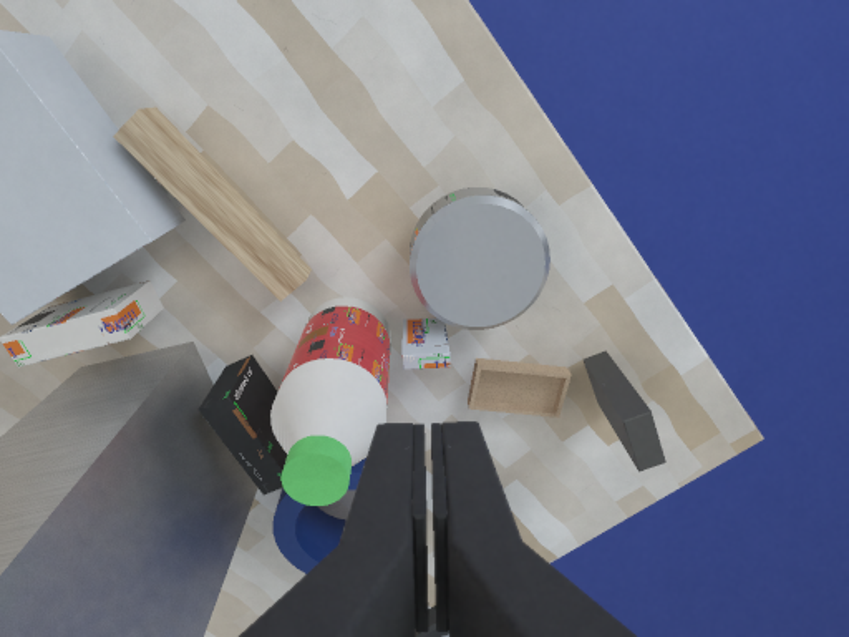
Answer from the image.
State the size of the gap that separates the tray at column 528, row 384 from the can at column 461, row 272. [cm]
3.7 cm
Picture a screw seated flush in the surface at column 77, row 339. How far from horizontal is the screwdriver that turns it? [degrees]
90°
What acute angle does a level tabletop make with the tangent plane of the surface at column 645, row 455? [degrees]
1°
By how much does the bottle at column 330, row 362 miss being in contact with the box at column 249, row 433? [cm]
3.6 cm
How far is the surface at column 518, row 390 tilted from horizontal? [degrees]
0°
